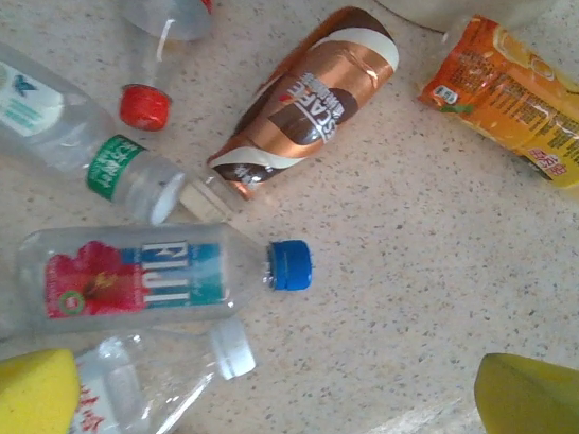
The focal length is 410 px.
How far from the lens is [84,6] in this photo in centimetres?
29.9

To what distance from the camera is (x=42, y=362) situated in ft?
0.260

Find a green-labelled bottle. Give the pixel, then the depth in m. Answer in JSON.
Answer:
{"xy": [48, 117], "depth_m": 0.223}

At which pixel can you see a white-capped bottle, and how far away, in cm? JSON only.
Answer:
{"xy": [143, 394], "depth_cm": 20.2}

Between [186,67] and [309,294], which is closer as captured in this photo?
[309,294]

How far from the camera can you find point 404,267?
0.290 meters

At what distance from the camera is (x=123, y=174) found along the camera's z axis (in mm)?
234

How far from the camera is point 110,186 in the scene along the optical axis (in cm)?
23.6

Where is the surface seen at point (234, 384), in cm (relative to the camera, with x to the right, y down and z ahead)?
(-3.5, 10.7, 26.1)

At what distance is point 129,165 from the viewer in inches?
9.26

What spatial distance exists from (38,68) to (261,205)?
0.158 meters

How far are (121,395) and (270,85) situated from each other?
0.627 feet

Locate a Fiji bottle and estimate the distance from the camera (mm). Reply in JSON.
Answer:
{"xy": [137, 276], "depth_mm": 213}

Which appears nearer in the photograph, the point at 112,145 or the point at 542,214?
the point at 112,145

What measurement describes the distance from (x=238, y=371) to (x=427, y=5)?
284mm

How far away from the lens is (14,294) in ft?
0.833

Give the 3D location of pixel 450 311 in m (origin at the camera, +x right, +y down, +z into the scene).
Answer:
(0.110, 0.065, 0.288)

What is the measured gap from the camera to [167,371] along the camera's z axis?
0.212 meters

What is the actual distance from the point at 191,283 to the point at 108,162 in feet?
0.283

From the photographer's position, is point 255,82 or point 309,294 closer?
point 309,294
